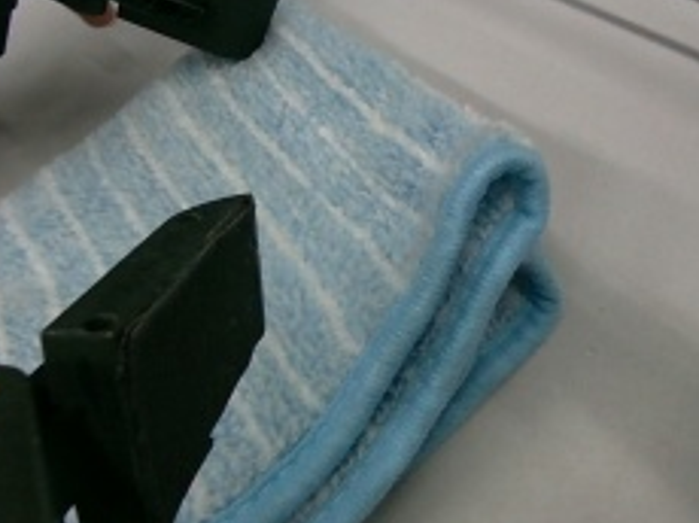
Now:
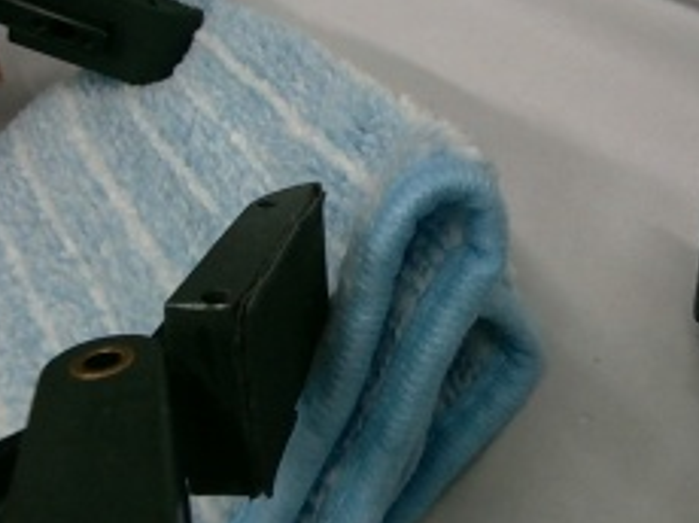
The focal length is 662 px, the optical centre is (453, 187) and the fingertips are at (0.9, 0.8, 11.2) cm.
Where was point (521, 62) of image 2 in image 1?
[546, 88]
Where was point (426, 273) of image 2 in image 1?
[487, 227]
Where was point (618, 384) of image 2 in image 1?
[616, 327]
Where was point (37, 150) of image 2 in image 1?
[150, 133]
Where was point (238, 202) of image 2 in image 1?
[327, 180]
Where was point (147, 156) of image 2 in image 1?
[247, 141]
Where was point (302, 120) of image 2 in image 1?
[384, 120]
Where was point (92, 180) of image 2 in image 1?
[204, 158]
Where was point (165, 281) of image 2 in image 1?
[274, 234]
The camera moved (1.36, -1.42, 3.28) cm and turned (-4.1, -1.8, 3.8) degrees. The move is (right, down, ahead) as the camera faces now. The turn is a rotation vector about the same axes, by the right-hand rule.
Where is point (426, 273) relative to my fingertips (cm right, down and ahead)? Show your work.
Same point in image 1: (487, 227)
Lens distortion: small
Corrected for the turn = (487, 227) rotated by (4.1, 1.8, -3.8) degrees = (509, 177)
Parallax in y = 177 - 273 = -96 px
Pixels from centre = 177 - 187 = -10 px
Depth = (focal length * move down - pixels from centre * move ahead) / parallax = (662 * (-1.42) - (-10) * 3.28) / (-96) = (-940.04 - (-32.8)) / (-96) = -907.24 / (-96) = 9.5 cm
Right of the camera = (x - centre x) * depth / focal length = (426 - 453) * 9.5 / 662 = -0.4 cm
Down from the camera = (y - centre y) * depth / focal length = (273 - 187) * 9.5 / 662 = 1.2 cm
From the fingertips = (right, down, depth) - fingertips = (-0.4, 1.2, 9.5) - (0.9, 0.8, 11.2) = (-1.3, 0.4, -1.7) cm
Between the fingers? yes
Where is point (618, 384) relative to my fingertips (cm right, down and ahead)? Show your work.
Same point in image 1: (616, 327)
Lens distortion: small
Corrected for the turn = (616, 327) rotated by (4.1, 1.8, -3.8) degrees = (644, 267)
Parallax in y = 267 - 384 = -117 px
Pixels from centre = 267 - 187 = 80 px
Depth = (focal length * move down - pixels from centre * move ahead) / parallax = (662 * (-1.42) - 80 * 3.28) / (-117) = (-940.04 - 262.4) / (-117) = -1202.44 / (-117) = 10.3 cm
Right of the camera = (x - centre x) * depth / focal length = (618 - 453) * 10.3 / 662 = 2.6 cm
Down from the camera = (y - centre y) * depth / focal length = (384 - 187) * 10.3 / 662 = 3.1 cm
From the fingertips = (right, down, depth) - fingertips = (2.6, 3.1, 10.3) - (0.9, 0.8, 11.2) = (1.7, 2.3, -0.9) cm
Between the fingers? no
